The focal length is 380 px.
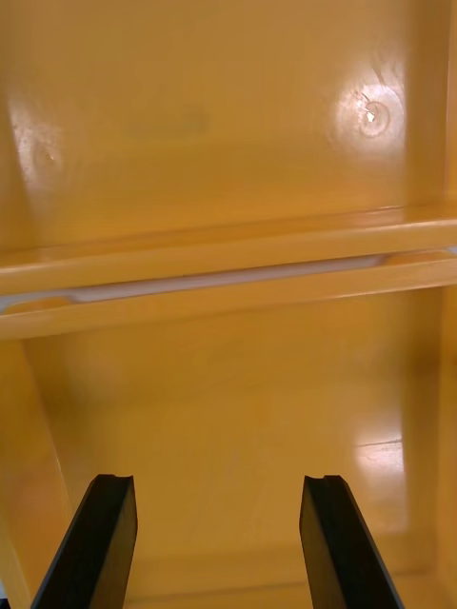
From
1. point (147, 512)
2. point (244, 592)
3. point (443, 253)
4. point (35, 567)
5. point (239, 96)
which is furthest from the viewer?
point (244, 592)

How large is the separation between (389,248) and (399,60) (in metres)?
0.128

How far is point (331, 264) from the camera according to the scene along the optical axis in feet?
0.647

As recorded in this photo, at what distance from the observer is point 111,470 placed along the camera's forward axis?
29.8 centimetres

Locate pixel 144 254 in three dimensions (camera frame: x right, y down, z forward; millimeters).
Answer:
(-39, -25, 193)

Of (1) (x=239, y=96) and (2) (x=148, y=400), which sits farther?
(2) (x=148, y=400)

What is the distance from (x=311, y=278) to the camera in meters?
0.197

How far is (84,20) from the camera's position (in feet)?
0.723

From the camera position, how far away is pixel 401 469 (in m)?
0.303

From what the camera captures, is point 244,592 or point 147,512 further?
point 244,592

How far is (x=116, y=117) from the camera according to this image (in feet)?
0.768

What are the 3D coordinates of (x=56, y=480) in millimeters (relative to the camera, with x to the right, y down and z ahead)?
(-130, 139, 295)

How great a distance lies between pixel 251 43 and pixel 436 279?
0.176m

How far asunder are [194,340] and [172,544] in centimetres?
18.6

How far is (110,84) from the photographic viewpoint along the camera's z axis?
0.752 feet

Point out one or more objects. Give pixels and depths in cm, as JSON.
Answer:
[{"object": "yellow bins", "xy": [228, 171], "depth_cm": 24.4}]

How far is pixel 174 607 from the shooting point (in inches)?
12.93

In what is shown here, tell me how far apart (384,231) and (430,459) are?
21.4 cm
